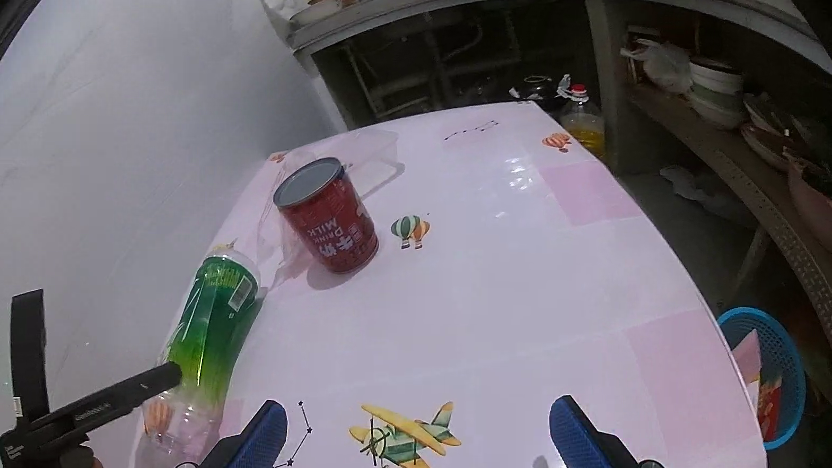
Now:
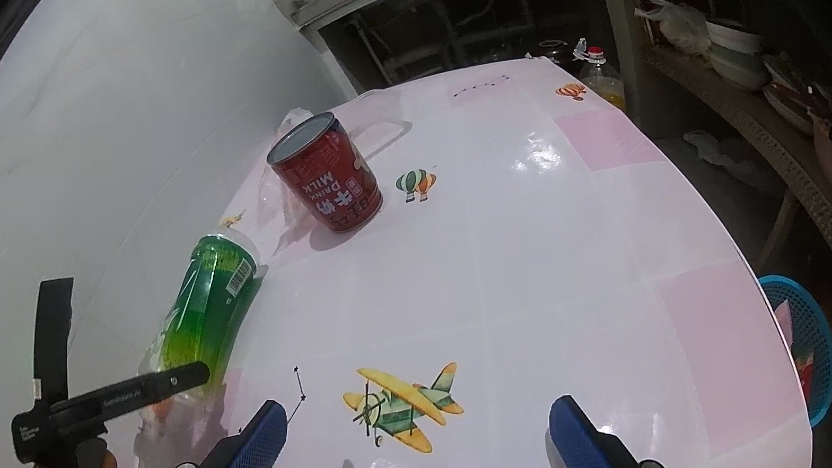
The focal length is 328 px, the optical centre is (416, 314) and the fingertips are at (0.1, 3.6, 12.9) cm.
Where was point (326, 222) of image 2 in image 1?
[325, 263]
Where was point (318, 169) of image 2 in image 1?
[324, 215]
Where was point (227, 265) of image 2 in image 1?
[229, 282]
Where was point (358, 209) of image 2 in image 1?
[357, 253]
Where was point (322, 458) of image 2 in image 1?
out of view
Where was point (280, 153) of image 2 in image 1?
[287, 196]
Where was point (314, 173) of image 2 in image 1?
[320, 218]
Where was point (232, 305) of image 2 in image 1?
[233, 322]
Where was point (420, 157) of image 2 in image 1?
[413, 203]
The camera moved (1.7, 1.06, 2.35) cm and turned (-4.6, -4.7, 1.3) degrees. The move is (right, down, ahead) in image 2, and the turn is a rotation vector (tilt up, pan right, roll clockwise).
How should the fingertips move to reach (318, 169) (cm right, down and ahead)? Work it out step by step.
Match in image 1: (324, 215)
Lens distortion: too large to triangulate
Depth ≈ 22.1 cm
Right of the camera ≈ -7.4 cm
Down from the camera ≈ -11.0 cm
Offset = (right, down, depth) - fingertips = (-7.4, -11.0, 22.1) - (0.1, 3.6, 12.9) = (-7.5, -14.6, 9.2) cm
If I closed now, would that point be between the fingertips? no
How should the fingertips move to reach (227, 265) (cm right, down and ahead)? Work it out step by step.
Match in image 1: (229, 282)
Lens distortion: large, but it mostly cancels out here
Without the rotation = (229, 282) rotated by (4.6, 4.7, -1.3) degrees = (261, 261)
Shift in x = 261 - 227 = 34 px
Pixels from centre = 261 - 416 = -155 px
Depth = (focal length · move right - pixels from centre · move ahead) / shift = (328 · 1.7 - (-155) · 2.35) / 34 = (557.6 - (-364.25)) / 34 = 921.85 / 34 = 27.1 cm
Right of the camera ≈ -17.9 cm
Down from the camera ≈ -4.7 cm
Offset = (right, down, depth) - fingertips = (-17.9, -4.7, 27.1) - (0.1, 3.6, 12.9) = (-18.0, -8.3, 14.2) cm
If I closed now, would that point be between the fingertips? no
